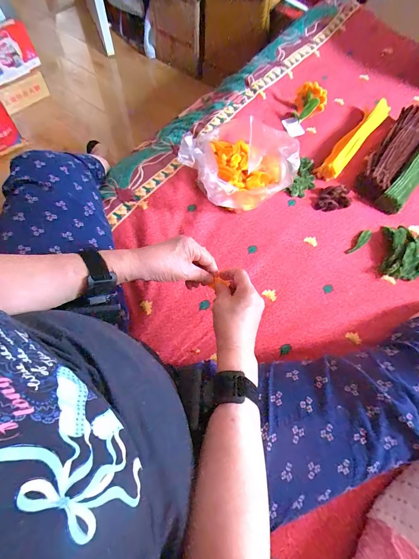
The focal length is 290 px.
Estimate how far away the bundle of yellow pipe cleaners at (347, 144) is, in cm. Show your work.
Edges: (386, 99), (320, 179)
True size ~ 24.9 cm
Size in the image = sqrt((386 - 320)**2 + (179 - 99)**2) = 104 px
Depth = focal length * true size / size in the image = 290 * 24.9 / 104 = 69.4 cm
